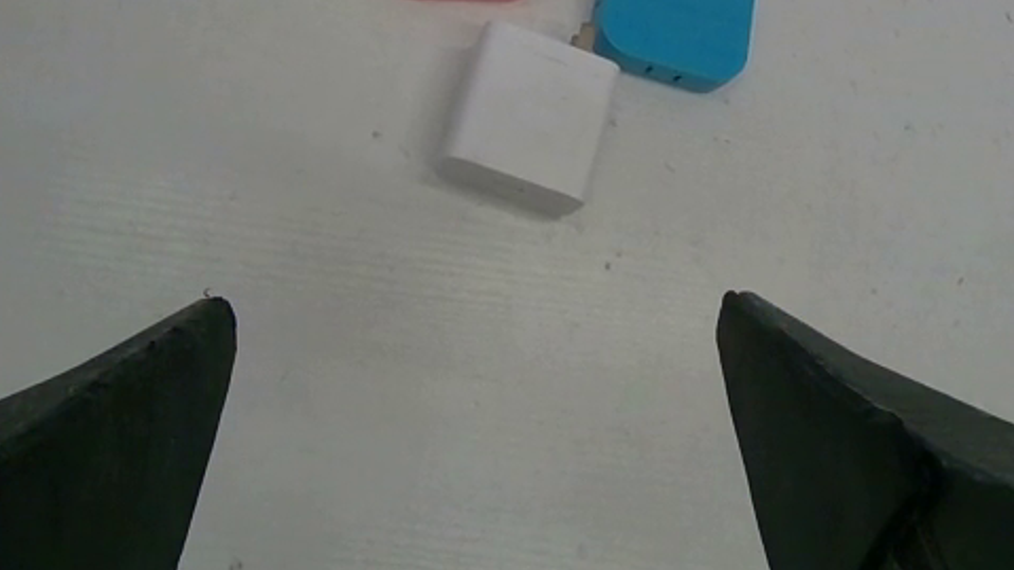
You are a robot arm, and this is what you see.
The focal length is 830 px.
<question>A vertical line starts at the photo's centre and slides sideways. To reach a side edge without ever crossing the blue adapter @ (678,11), which way should it slide, left or right?</question>
<answer>Left</answer>
<question>If this photo were rotated 180 degrees, which would then sit nearer the bottom edge, the blue adapter @ (678,11) or the white adapter @ (528,115)?</question>
<answer>The blue adapter</answer>
